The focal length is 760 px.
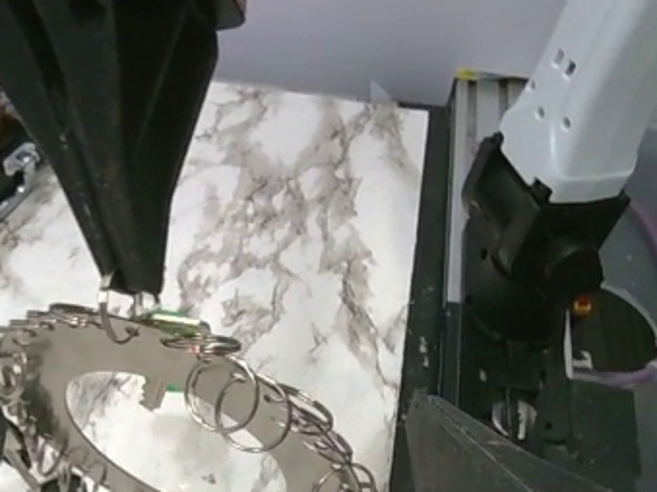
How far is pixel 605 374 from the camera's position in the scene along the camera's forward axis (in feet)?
1.77

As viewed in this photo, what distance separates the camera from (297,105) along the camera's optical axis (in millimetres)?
730

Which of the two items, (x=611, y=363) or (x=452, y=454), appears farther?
(x=611, y=363)

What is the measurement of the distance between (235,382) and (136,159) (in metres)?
0.07

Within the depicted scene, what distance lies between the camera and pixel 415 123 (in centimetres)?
72.6

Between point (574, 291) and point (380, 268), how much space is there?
0.522 ft

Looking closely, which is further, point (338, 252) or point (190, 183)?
point (190, 183)

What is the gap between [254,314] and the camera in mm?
545

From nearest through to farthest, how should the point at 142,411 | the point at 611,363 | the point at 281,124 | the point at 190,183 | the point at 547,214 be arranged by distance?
the point at 547,214, the point at 142,411, the point at 611,363, the point at 190,183, the point at 281,124

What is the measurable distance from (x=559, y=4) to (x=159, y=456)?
527 mm

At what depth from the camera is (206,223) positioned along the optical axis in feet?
1.99

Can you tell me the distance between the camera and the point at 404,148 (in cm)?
69.9

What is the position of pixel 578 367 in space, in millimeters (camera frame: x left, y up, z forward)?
(-172, -85, 545)

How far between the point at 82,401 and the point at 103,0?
1.201 feet

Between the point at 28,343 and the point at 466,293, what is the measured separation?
38.3cm

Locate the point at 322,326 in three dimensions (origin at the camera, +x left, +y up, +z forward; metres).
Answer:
(0.005, -0.058, 0.545)

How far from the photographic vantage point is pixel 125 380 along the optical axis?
49.3 centimetres

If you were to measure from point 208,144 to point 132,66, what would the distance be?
48.5cm

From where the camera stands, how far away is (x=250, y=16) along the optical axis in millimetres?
749

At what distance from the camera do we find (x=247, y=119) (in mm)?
708

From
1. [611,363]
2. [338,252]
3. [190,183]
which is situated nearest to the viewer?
[611,363]

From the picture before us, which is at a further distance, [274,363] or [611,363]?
[611,363]

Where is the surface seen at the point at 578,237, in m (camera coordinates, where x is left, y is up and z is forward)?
(-0.140, 0.004, 0.452)
